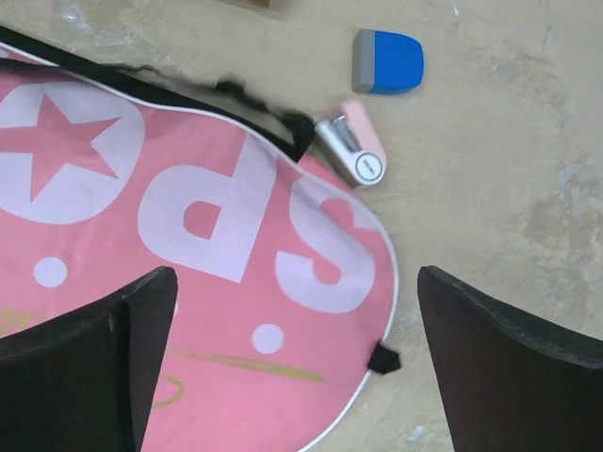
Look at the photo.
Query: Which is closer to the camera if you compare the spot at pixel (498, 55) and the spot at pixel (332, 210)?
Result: the spot at pixel (332, 210)
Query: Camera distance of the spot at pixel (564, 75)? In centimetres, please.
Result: roughly 36.3 cm
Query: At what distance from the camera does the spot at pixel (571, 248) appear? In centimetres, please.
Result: roughly 36.1 cm
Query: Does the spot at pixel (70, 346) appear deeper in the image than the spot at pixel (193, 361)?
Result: no
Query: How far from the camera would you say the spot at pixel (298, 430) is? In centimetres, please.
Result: roughly 28.5 cm
